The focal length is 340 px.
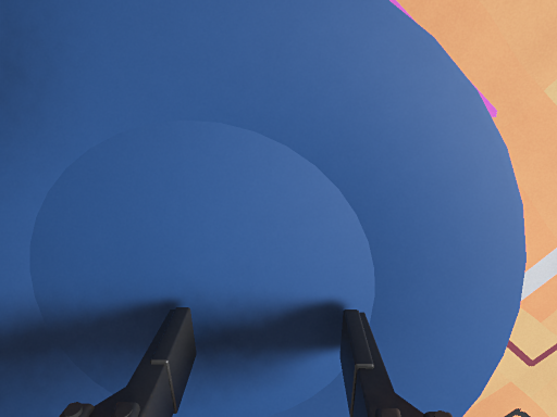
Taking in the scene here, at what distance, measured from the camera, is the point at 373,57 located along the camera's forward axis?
0.11m

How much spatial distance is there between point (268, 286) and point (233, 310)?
2.0 centimetres

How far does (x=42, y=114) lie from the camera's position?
0.12 m

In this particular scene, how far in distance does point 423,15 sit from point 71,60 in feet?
0.39

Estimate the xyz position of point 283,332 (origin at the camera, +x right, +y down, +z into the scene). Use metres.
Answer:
(0.002, 0.057, 0.156)

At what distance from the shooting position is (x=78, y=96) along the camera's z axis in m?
0.12

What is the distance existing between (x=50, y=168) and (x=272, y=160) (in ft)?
0.28

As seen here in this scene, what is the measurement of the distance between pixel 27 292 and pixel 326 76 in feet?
0.51

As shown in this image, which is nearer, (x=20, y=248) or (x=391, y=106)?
(x=391, y=106)

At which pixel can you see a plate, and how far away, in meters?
(247,204), 0.136 meters

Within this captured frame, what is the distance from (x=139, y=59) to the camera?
114mm

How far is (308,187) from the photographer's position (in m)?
0.13

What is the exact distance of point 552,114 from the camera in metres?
0.13

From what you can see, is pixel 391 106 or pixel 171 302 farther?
pixel 171 302

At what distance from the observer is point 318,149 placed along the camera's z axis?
12.7 cm

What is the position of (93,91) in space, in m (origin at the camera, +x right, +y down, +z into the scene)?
(-0.065, -0.041, 0.119)

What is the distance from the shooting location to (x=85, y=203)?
0.452ft
